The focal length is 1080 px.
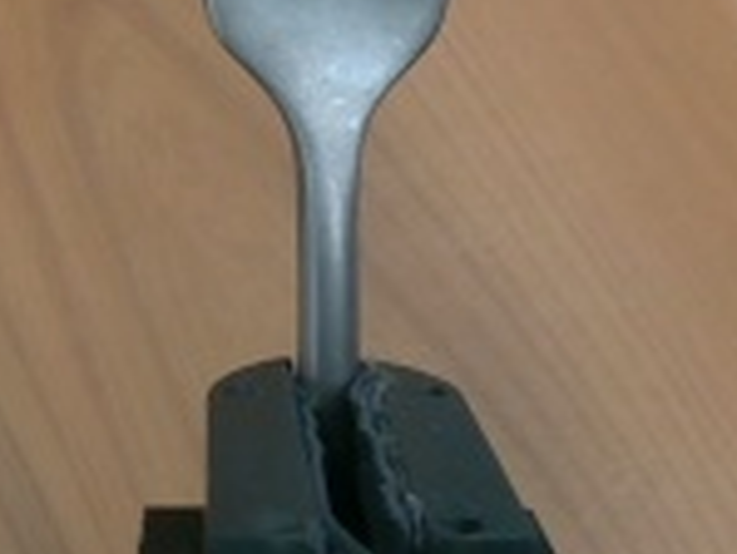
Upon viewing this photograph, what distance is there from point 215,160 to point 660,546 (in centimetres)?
9.5

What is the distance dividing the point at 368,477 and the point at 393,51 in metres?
0.040

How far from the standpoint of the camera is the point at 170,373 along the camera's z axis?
0.167 m

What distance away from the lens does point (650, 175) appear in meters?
0.198

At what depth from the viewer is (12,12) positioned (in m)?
0.190

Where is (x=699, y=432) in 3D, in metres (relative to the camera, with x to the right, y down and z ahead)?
(0.052, 0.025, 0.179)

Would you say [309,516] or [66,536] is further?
[66,536]

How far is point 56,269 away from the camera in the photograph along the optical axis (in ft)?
0.562

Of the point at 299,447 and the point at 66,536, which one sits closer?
the point at 299,447

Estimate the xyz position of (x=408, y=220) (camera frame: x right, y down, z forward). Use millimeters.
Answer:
(6, -9, 186)

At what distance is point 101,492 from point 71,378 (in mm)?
19

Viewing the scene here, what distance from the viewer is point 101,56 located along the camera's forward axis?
0.621 ft

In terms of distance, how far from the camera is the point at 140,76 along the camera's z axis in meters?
0.189

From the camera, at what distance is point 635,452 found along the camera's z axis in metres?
0.175

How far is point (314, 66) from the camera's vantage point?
10.2cm

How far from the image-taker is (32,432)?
0.159 meters

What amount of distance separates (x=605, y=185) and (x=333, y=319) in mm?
105

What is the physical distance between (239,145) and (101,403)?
52 mm

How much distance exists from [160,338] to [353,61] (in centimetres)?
8.0

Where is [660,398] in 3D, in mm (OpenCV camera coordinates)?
(47, 20, 180)
